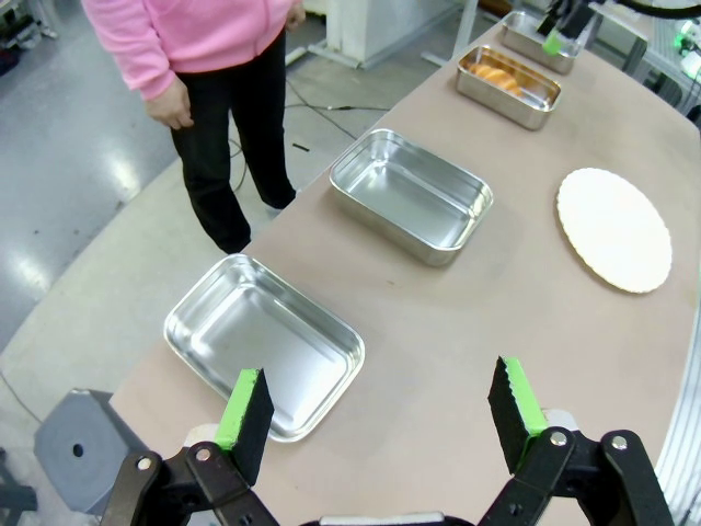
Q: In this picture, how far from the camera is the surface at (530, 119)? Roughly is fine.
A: About 0.59 metres
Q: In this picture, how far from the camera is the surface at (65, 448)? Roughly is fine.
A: About 0.73 metres
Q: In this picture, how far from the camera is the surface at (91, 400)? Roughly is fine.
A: About 0.79 metres
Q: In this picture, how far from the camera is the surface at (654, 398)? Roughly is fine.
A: About 0.40 metres
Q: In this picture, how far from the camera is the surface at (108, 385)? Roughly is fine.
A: About 1.27 metres
